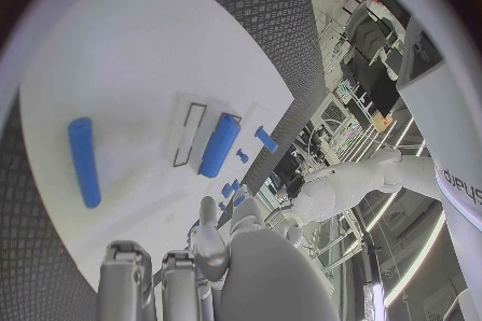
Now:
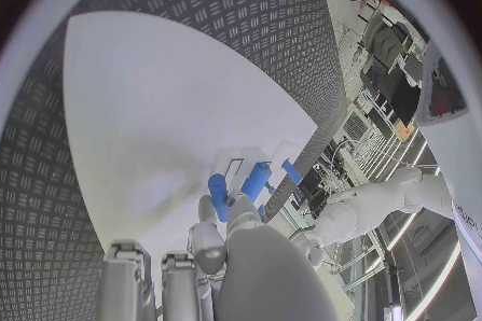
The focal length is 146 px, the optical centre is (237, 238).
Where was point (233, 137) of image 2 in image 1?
[196, 83]
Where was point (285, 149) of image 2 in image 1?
[258, 112]
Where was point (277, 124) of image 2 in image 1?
[248, 81]
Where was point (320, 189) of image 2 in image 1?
[298, 174]
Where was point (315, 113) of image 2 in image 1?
[292, 83]
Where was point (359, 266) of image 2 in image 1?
[337, 249]
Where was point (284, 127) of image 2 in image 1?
[256, 87]
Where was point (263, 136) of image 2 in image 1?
[233, 90]
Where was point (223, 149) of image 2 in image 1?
[185, 95]
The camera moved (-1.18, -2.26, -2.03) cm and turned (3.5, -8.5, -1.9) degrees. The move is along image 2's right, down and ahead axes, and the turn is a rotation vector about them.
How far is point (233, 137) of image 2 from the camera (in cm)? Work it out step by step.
Same point in image 1: (196, 83)
Lens distortion: too large to triangulate
Estimated depth ≈ 11.8 cm
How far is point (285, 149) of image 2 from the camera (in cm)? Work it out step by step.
Same point in image 1: (258, 112)
Lens distortion: too large to triangulate
Estimated depth ≈ 21.7 cm
